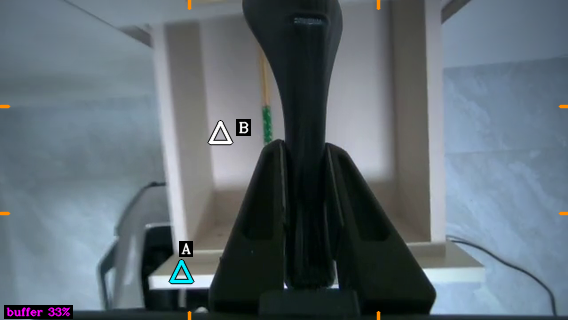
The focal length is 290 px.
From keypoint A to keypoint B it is 242 millimeters.
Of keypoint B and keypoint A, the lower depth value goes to keypoint A.
